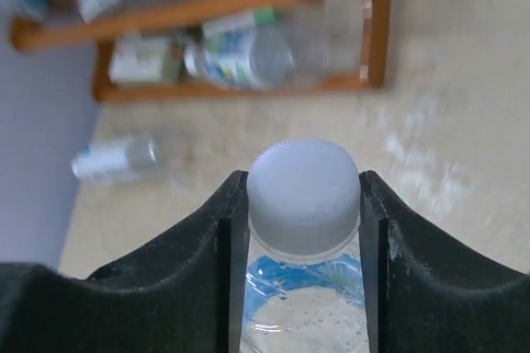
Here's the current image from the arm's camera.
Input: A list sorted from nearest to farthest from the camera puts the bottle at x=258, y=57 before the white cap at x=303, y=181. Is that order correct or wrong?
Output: Wrong.
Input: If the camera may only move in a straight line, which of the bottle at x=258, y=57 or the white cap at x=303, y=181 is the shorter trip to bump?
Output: The white cap.
